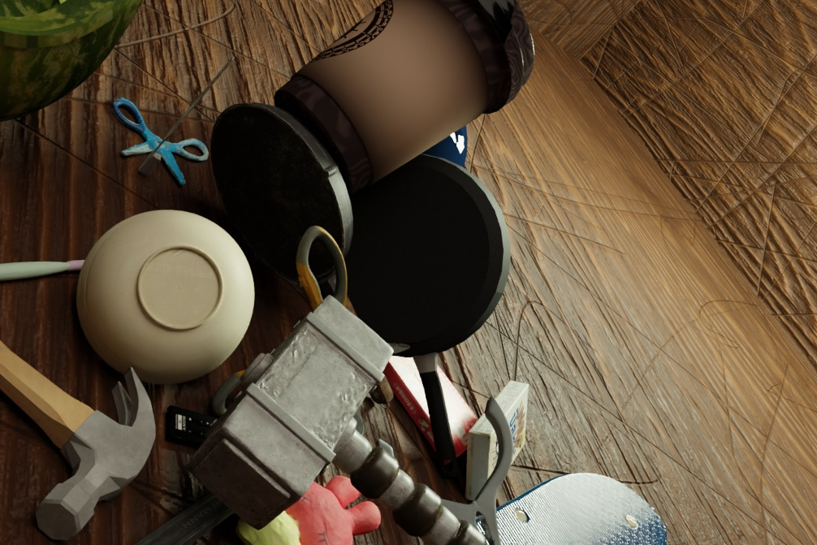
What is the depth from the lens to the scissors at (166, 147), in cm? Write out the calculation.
Opposite edges: (112, 104), (208, 158)
Actual span across the line of sight ≈ 12.7 cm
Span in the image = √((208 − 112)² + (158 − 104)²) = 110 px
Focal length ≈ 750 px
Distance = focal length × actual span / span in the image = 750 × 12.7 / 110 = 86.6 cm
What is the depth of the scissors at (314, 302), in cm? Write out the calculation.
Opposite edges: (320, 226), (217, 416)
Actual span across the line of sight ≈ 20.2 cm
Span in the image = √((320 − 217)² + (416 − 226)²) = 216 px
Distance = focal length × actual span / span in the image = 750 × 20.2 / 216 = 70.1 cm
